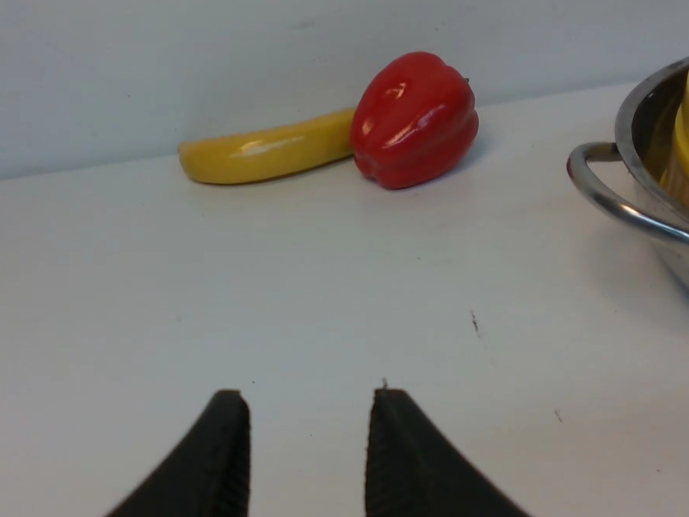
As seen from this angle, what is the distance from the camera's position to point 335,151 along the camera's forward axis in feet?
1.690

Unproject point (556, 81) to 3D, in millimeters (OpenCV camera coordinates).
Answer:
(171, -143, 582)

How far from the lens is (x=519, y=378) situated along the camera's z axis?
0.332 metres

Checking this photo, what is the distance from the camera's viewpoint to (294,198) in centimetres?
48.9

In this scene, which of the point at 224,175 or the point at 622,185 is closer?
the point at 622,185

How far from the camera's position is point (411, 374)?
13.38 inches

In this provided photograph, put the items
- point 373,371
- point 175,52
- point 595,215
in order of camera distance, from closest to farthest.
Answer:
1. point 373,371
2. point 595,215
3. point 175,52

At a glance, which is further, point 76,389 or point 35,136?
point 35,136

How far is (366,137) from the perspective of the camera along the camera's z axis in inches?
18.34

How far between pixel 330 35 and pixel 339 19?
0.013m

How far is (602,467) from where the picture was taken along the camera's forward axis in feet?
0.947

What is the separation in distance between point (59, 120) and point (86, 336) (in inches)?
9.55

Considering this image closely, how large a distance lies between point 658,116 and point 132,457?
326 mm

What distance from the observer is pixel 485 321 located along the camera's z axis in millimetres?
367

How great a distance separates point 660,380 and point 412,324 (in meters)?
0.116

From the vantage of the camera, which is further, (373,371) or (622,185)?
(622,185)

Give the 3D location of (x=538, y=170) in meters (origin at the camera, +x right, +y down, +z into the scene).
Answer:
(0.132, -0.060, 0.488)

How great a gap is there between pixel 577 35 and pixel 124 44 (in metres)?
0.350

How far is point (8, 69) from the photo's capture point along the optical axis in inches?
20.59

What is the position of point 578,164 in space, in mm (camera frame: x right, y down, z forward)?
(107, -43, 331)

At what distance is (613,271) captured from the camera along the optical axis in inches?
15.38

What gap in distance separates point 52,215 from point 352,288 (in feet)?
0.824

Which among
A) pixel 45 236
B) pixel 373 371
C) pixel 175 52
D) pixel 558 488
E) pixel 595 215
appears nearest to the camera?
pixel 558 488
